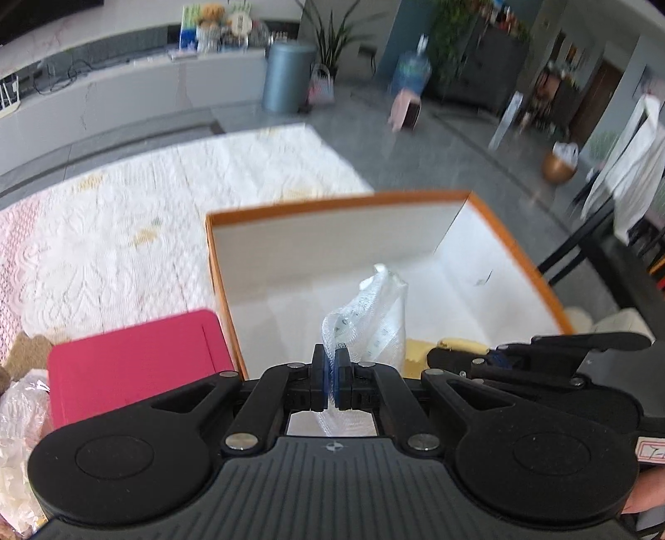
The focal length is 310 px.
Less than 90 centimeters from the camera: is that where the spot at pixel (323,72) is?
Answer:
Nope.
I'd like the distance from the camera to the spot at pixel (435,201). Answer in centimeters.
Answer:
Looks like 31.9 centimeters.
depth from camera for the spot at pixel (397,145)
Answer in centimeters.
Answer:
Depth: 152.6 centimeters.
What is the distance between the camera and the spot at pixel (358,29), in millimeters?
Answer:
The spot at pixel (358,29) sits about 1653 millimeters away.
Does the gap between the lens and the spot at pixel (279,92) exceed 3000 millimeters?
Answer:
Nope.
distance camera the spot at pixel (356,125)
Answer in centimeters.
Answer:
It's about 157.7 centimeters away.
